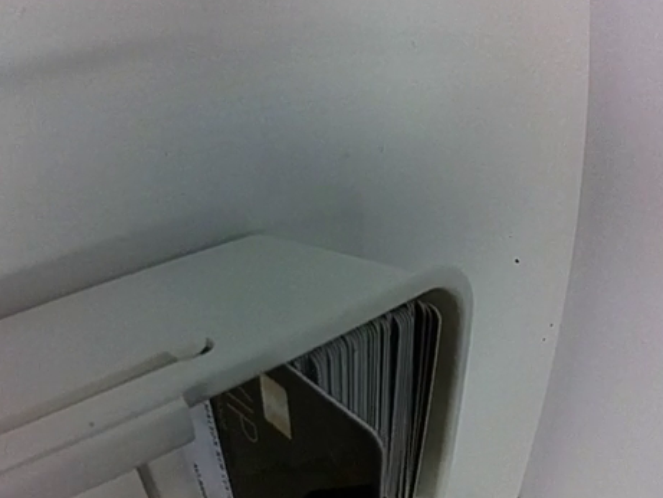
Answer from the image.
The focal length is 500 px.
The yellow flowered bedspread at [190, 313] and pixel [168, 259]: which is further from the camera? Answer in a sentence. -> I can't tell, because I don't see any yellow flowered bedspread.
Pixel [387, 66] vs pixel [311, 28], which is nearer the lens? Tell me briefly. -> Pixel [311, 28], it seems.
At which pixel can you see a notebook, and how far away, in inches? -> The camera can't see the notebook from here.
Need depth of pixel [626, 128] from the camera. No need to be exact. Answer in a sentence. -> It's about 11 inches away.
Locate a card and estimate the distance from the camera (inches). -> [308, 462], 3 inches
